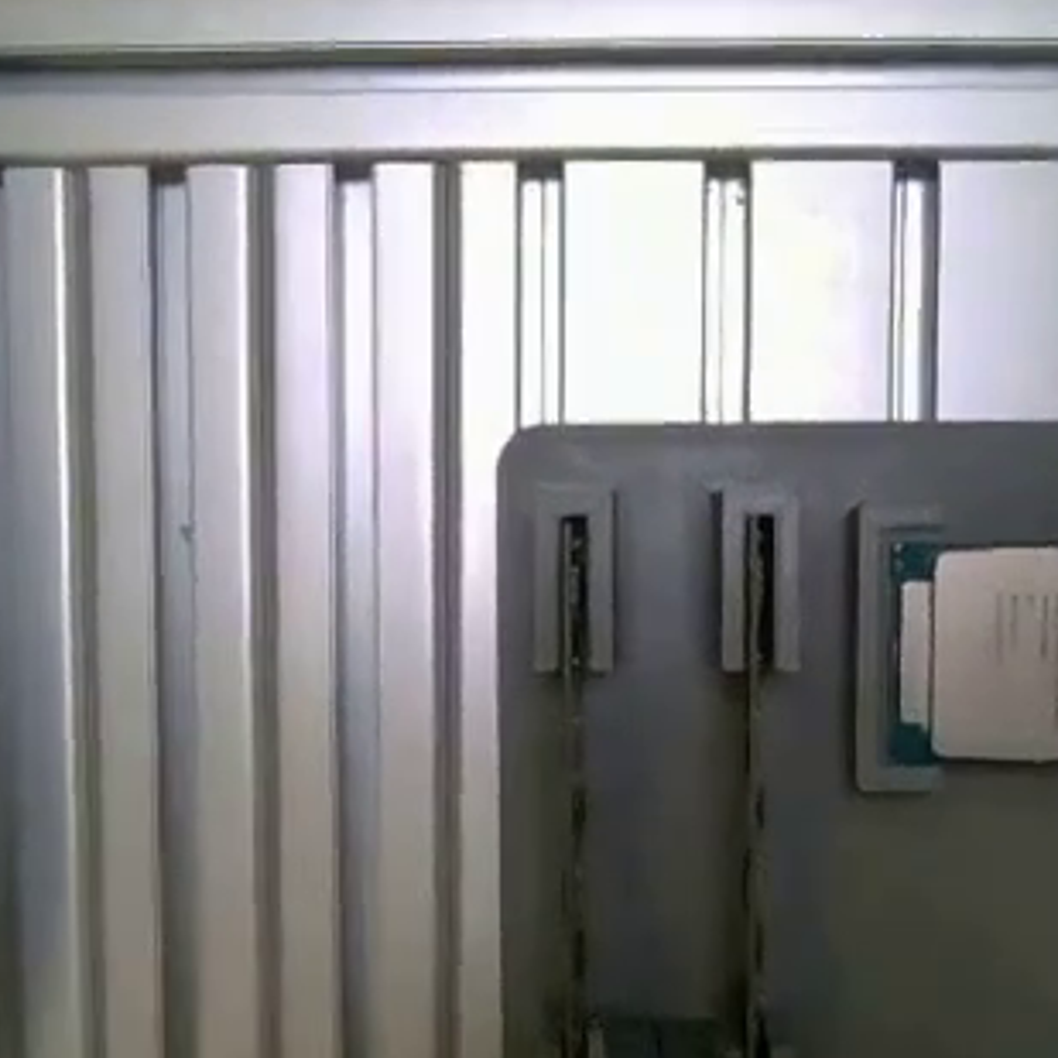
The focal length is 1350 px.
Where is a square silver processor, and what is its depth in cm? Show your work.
Pixel: (1022, 665)
Edges: (1023, 549), (1023, 761)
Size in the image = 761 - 549 = 212 px
Physical size ≈ 4.2 cm
Depth = focal length * physical size / size in the image = 1350 * 4.2 / 212 = 26.7 cm
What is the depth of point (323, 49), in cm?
28.6
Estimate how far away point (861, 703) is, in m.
0.273
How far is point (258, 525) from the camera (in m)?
0.296
